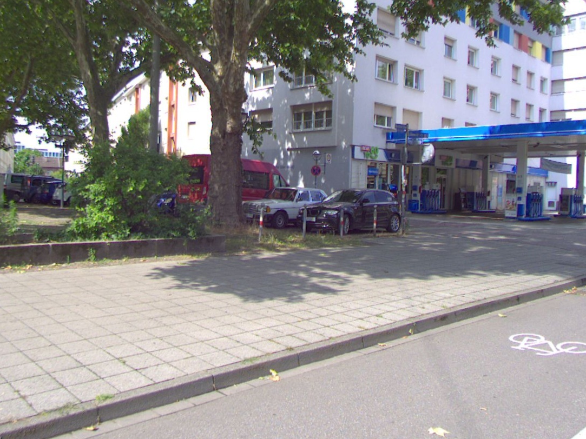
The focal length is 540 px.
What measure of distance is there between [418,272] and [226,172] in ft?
21.0

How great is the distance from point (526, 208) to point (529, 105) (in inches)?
919

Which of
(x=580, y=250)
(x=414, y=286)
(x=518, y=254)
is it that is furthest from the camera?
(x=580, y=250)

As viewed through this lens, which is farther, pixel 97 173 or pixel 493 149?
pixel 493 149

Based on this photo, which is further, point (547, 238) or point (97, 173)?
point (547, 238)

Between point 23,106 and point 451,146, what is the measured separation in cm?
2793

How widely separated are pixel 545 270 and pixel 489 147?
101 ft

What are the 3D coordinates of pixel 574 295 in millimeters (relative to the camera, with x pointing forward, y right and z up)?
(9533, 4564, -1184)

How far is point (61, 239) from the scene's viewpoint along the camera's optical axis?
9.82m

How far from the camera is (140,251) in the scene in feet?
31.0

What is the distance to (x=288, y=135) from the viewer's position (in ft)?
114

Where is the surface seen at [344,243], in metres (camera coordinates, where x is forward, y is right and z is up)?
(13.60, 1.24, -0.56)

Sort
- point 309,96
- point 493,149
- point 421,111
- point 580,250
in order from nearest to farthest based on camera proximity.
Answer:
point 580,250 < point 309,96 < point 421,111 < point 493,149

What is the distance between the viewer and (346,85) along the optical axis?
31.8 meters

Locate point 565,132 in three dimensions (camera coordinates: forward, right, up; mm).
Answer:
(27633, 13006, 4077)

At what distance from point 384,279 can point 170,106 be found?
41.4 meters

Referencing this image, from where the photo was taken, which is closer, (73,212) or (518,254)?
(73,212)

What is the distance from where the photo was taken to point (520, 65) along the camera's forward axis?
4912 cm

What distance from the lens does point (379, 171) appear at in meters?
33.6

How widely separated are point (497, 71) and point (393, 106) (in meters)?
15.5

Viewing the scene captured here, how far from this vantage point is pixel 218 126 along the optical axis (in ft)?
46.2

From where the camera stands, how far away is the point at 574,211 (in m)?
37.4

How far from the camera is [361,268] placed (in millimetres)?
9880
